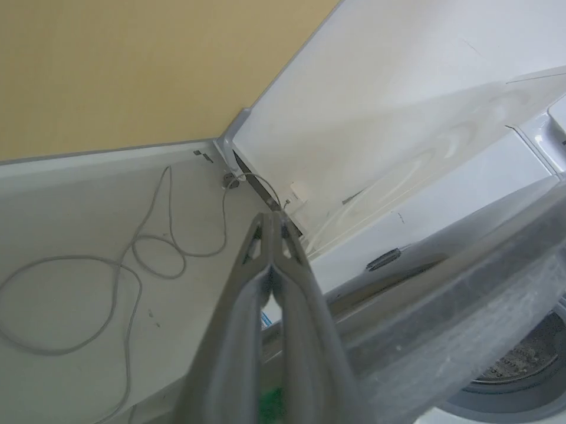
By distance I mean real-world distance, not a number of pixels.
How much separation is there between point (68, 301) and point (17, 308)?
3.34 inches

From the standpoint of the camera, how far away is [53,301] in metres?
0.561

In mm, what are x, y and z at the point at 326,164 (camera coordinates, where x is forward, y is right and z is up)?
(1042, 153, 171)

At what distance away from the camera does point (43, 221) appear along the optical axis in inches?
24.88

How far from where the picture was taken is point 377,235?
0.542 meters

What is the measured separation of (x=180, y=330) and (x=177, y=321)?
0.024 metres

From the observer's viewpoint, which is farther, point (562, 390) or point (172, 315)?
point (172, 315)

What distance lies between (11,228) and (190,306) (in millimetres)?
431

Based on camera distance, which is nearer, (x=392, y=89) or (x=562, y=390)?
(x=562, y=390)

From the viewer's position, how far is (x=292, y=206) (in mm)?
1152

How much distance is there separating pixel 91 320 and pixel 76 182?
372 millimetres

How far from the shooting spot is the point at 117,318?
62.3 centimetres

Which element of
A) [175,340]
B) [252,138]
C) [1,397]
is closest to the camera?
[1,397]

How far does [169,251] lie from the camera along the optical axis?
802 millimetres

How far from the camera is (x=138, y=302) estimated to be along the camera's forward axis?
2.202 feet

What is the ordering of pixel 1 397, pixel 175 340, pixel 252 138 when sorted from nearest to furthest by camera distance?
pixel 1 397, pixel 175 340, pixel 252 138

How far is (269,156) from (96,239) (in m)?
0.670

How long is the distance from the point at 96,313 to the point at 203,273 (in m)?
0.288

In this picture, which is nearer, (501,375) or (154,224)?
(501,375)

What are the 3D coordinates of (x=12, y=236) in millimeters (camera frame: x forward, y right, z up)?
(574, -570, -52)

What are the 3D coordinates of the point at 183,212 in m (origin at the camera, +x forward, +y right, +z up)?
(0.919, -0.322, -0.002)

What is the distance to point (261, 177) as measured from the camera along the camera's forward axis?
3.895ft

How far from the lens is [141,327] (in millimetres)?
643
